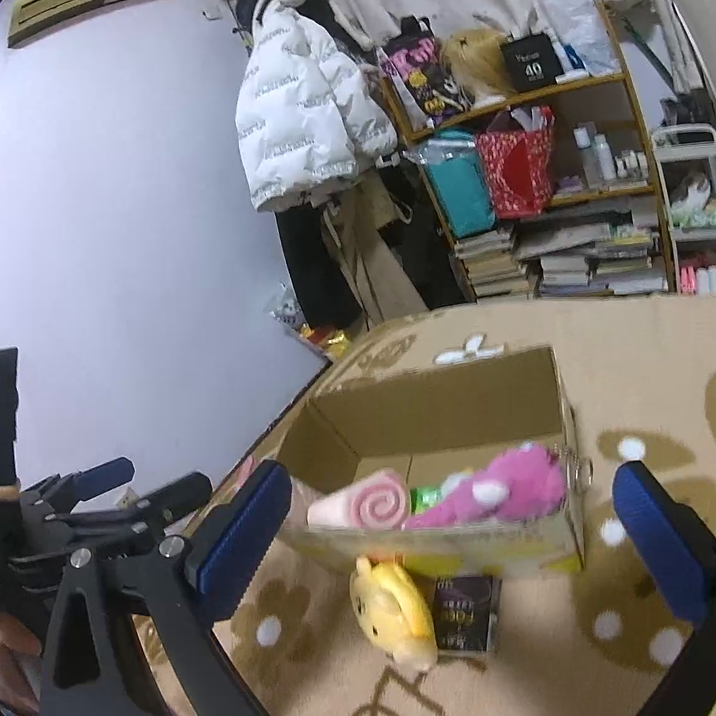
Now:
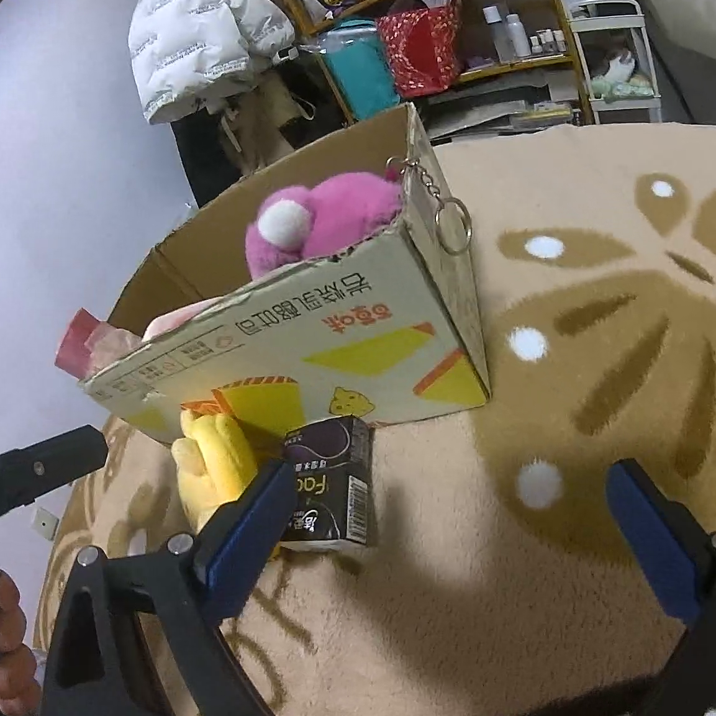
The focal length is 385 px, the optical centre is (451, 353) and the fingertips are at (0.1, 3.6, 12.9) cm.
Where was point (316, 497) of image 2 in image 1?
[465, 626]
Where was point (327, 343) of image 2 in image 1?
[497, 548]
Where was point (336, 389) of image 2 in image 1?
[488, 565]
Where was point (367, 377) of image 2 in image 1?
[512, 561]
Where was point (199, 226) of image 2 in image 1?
[357, 398]
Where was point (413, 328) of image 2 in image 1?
[554, 546]
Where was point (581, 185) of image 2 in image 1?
[664, 384]
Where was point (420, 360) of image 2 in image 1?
[549, 556]
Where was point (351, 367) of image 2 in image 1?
[504, 557]
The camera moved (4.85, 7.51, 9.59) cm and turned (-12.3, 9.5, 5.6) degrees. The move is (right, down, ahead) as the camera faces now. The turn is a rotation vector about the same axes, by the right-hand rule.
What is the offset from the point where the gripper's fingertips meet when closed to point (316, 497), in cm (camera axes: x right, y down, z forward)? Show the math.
Same point in image 1: (465, 626)
Lens distortion: too large to triangulate
Depth by eye: about 16.1 cm
Right of the camera: about -6.3 cm
Down from the camera: about 6.7 cm
Offset = (right, down, depth) - fingertips = (-6.3, 6.7, 16.1) - (0.1, 3.6, 12.9) = (-6.4, 3.1, 3.2) cm
Between the fingers? no
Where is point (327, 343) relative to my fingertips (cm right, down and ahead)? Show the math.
Same point in image 1: (497, 548)
Lens distortion: too large to triangulate
Depth by eye: about 14.3 cm
Right of the camera: about -4.8 cm
Down from the camera: about -0.4 cm
Offset = (right, down, depth) - fingertips = (-4.8, -0.4, 14.3) - (0.1, 3.6, 12.9) = (-4.9, -4.0, 1.4) cm
Between the fingers? no
